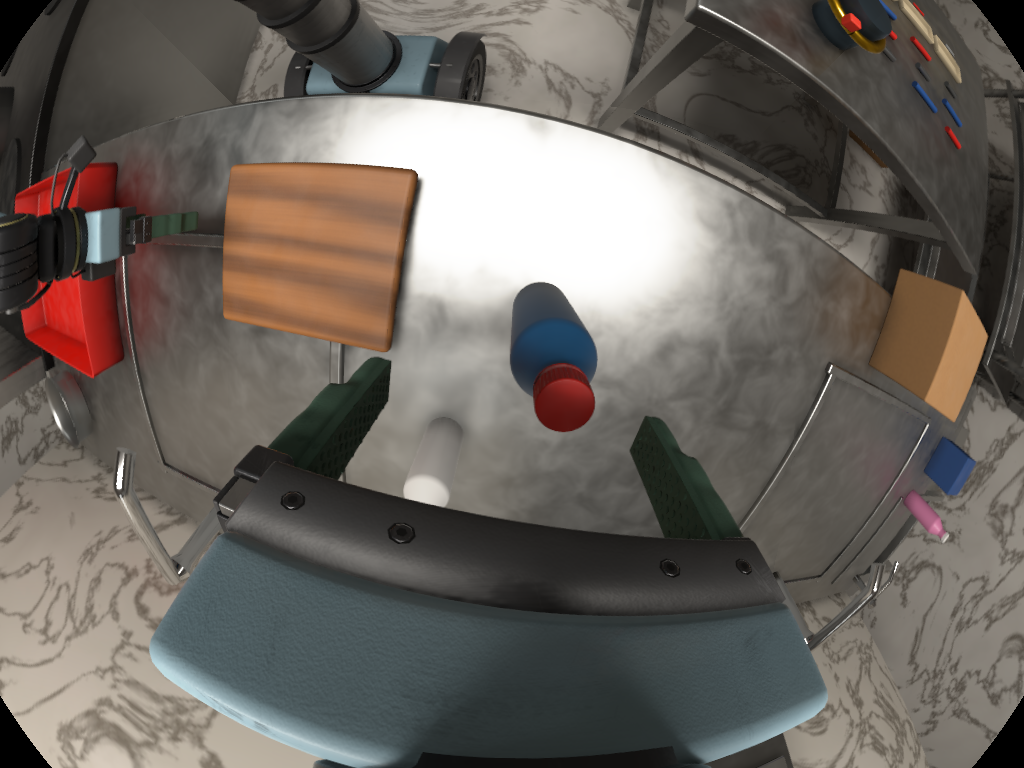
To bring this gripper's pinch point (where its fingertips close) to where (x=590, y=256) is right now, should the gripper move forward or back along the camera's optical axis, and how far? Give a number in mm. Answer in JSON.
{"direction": "forward", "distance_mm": 207}

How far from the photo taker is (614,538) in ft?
0.212

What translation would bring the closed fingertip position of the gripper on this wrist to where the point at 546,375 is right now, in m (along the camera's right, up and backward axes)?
(0.016, 0.015, -0.037)

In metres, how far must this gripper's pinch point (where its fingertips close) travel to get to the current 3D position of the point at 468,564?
0.102

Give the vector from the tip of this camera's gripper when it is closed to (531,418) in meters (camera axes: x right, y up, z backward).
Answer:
(0.021, -0.032, -0.290)

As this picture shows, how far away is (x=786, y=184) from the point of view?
79.5 cm

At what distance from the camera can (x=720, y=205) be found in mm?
325

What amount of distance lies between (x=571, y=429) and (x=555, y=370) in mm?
33

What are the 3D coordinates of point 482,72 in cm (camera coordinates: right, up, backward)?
(-9.1, 96.4, -82.4)

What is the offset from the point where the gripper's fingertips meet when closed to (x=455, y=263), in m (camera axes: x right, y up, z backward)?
(-0.062, 0.138, -0.212)

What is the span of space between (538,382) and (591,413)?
32 mm

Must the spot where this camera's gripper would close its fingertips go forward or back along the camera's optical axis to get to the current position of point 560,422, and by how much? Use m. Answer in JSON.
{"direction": "forward", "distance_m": 0.035}

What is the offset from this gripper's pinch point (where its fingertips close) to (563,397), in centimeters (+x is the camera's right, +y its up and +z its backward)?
(2.4, 0.4, -2.9)

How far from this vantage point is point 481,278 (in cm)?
37.1

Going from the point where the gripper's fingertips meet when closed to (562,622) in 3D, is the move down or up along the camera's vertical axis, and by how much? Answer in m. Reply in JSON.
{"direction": "down", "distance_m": 0.025}

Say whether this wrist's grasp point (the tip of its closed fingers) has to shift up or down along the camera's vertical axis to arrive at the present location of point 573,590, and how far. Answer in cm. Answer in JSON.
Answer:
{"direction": "down", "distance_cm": 2.3}

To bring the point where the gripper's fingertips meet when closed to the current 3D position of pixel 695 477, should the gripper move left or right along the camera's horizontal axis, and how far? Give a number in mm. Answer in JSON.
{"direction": "right", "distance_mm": 62}

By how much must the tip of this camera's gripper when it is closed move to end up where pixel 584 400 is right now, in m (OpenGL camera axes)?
(0.034, 0.002, -0.030)

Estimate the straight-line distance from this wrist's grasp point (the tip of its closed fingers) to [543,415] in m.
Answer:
0.037

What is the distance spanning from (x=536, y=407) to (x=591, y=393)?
2.9 cm
